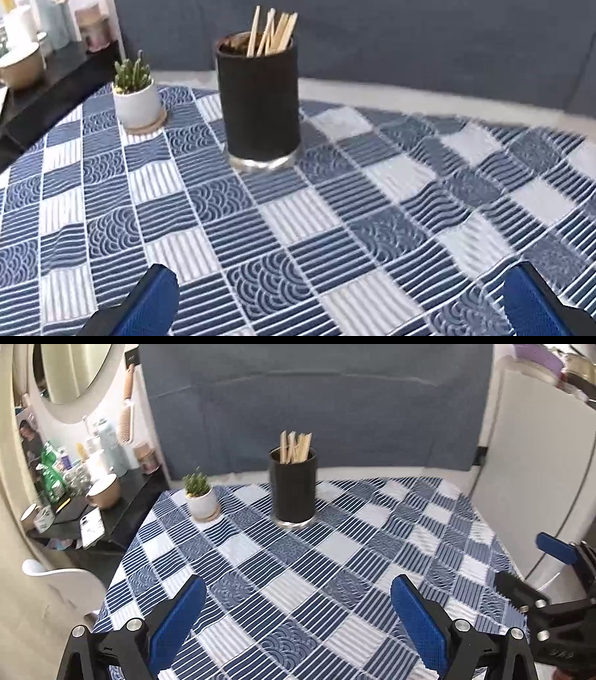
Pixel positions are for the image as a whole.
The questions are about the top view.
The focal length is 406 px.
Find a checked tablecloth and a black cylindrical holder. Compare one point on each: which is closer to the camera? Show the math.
Checked tablecloth: pixel (311, 269), depth ≈ 41.3 cm
Black cylindrical holder: pixel (258, 106), depth ≈ 49.4 cm
Compare the depths: 41.3 < 49.4
Closer: checked tablecloth
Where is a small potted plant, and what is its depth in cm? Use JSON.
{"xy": [137, 98], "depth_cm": 58.1}
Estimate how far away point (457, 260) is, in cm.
42.0
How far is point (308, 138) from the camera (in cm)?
60.9
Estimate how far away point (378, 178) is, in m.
0.536
